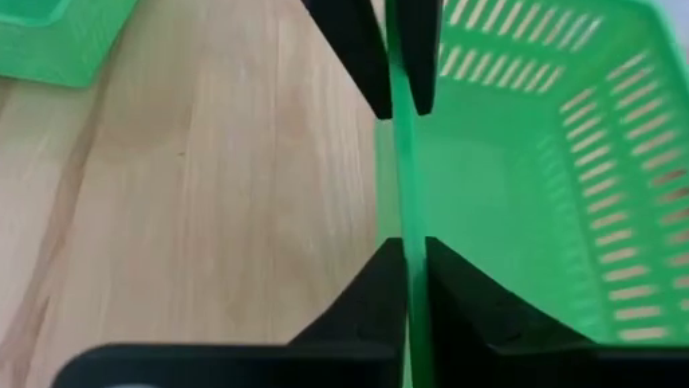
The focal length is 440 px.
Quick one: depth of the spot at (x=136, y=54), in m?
0.261 m
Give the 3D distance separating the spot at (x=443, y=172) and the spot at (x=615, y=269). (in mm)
77 mm
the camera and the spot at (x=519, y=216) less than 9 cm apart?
no
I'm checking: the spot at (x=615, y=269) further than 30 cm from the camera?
no
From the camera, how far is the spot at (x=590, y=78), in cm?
18.3 cm
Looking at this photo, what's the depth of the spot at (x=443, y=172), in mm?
179 mm
